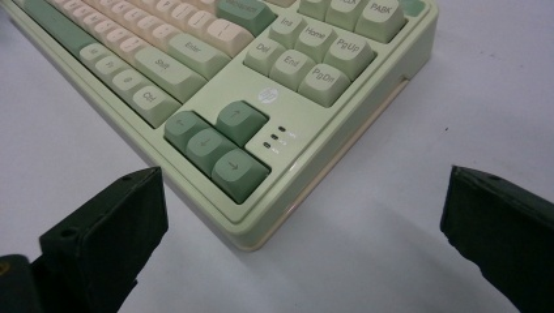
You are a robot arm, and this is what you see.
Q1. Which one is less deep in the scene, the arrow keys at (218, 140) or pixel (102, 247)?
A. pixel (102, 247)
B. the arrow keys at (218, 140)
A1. A. pixel (102, 247)

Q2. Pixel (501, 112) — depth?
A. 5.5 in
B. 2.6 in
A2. A. 5.5 in

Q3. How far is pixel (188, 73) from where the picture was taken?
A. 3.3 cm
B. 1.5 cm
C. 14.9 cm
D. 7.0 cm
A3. C. 14.9 cm

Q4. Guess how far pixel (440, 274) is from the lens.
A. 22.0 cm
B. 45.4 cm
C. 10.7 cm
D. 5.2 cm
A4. C. 10.7 cm

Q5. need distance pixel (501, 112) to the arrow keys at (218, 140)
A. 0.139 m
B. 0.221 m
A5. A. 0.139 m

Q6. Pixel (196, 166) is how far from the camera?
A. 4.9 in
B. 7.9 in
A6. A. 4.9 in

